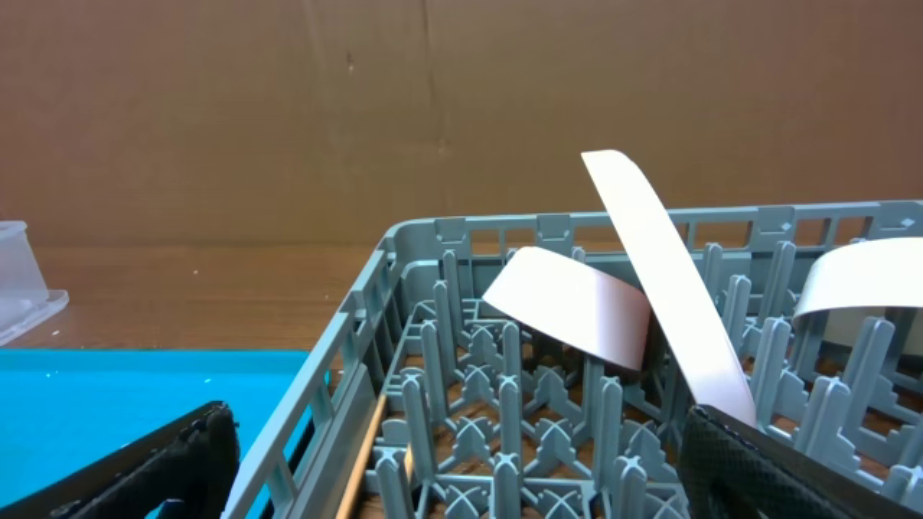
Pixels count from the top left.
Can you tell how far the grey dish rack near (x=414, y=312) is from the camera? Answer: I'd say 449 mm.
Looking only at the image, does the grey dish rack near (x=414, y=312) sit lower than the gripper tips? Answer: No.
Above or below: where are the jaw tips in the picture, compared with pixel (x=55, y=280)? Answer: In the picture, the jaw tips are below pixel (x=55, y=280).
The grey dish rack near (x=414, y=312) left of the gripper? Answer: Yes.
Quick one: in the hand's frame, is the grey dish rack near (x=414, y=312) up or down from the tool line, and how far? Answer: Move the gripper 162 mm down.
